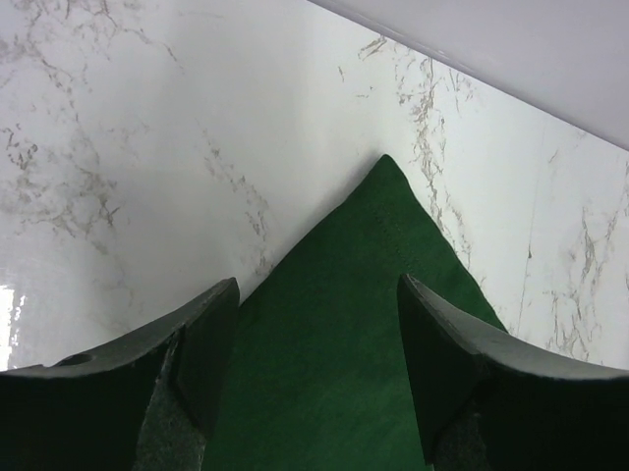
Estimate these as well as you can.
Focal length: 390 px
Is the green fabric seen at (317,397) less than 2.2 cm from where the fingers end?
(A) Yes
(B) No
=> B
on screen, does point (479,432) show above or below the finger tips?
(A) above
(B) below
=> B
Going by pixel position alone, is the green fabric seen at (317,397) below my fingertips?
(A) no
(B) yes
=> B
